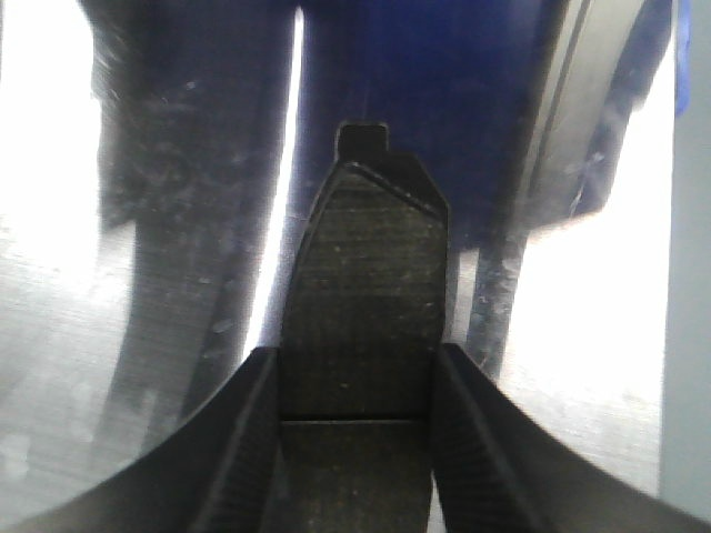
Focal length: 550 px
Range to the point at (641, 214)?

29.0 cm

Range to the point at (331, 268)?

11.6 cm

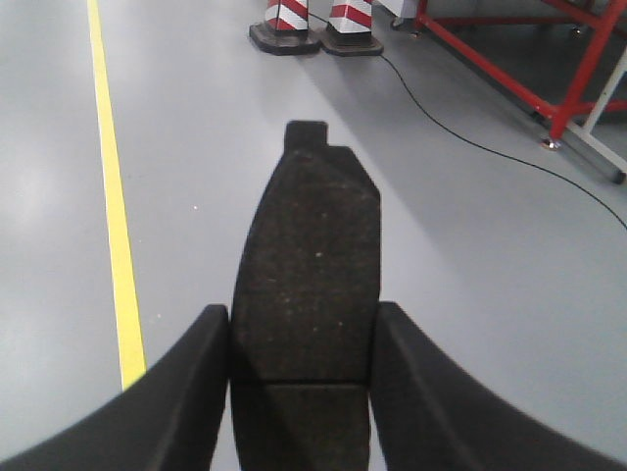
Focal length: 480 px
Range to the point at (177, 74)?

239.5 cm

Range to the point at (601, 171)?

214.7 cm

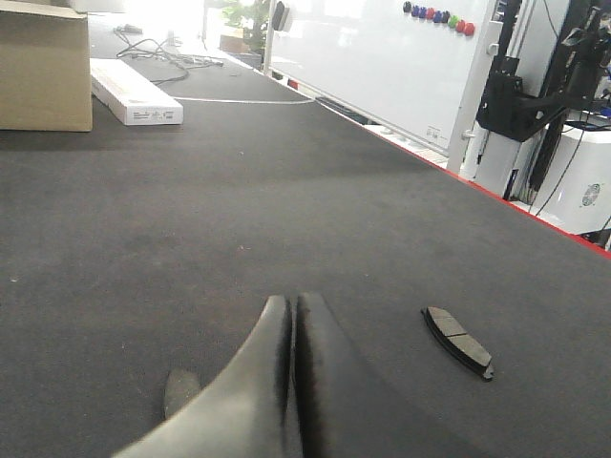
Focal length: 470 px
Range to the point at (530, 153)?

168.0 cm

Range to the point at (365, 100)?

149.8 cm

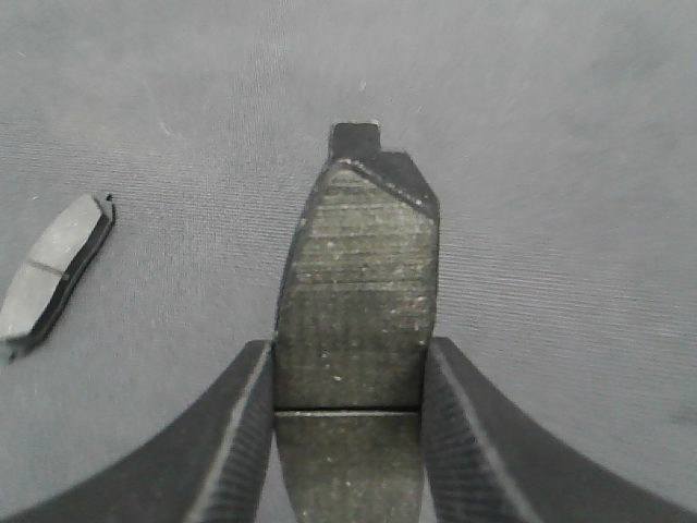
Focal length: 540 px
Range to the point at (153, 92)?

39.5 cm

Range to the point at (185, 230)?

34.0 cm

